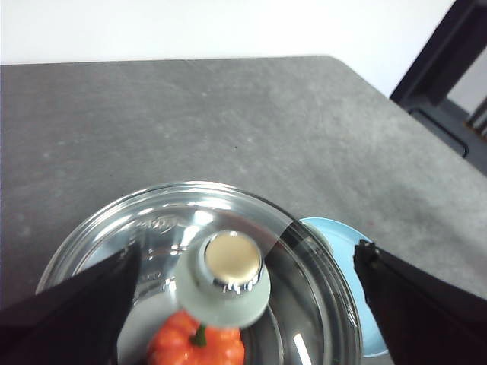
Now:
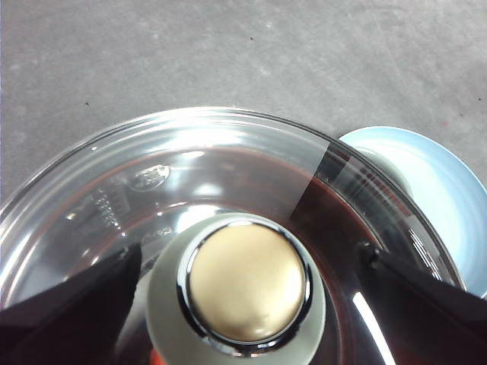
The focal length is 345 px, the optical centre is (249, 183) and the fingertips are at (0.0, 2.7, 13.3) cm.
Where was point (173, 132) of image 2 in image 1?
[185, 195]
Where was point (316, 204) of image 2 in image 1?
[278, 264]
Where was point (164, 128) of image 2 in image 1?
[179, 191]
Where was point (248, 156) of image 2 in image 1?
[232, 218]
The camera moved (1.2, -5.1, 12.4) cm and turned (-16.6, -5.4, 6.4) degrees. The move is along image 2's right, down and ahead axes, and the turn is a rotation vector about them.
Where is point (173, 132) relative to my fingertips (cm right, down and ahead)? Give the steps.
Same point in image 1: (185, 195)
Lens distortion: small
With the camera's turn undone = (185, 195) rotated by (16.6, 5.4, -6.4) degrees = (213, 99)
Parallax in x = 213 - 173 = 40 px
Pixels from centre = 213 - 249 = -36 px
Depth = (focal length * move right - pixels from centre * move ahead) / parallax = (345 * 1.2 - (-36) * 12.4) / 40 = (414 - (-446.4)) / 40 = 860.4 / 40 = 21.5 cm
Right of the camera = (x - centre x) * depth / focal length = (173 - 249) * 21.5 / 345 = -4.7 cm
Down from the camera = (y - centre y) * depth / focal length = (132 - 183) * 21.5 / 345 = -3.2 cm
From the fingertips = (right, down, depth) - fingertips = (-4.7, -3.2, 21.5) - (0.0, 2.7, 13.3) = (-4.7, -5.9, 8.2) cm
Between the fingers? no
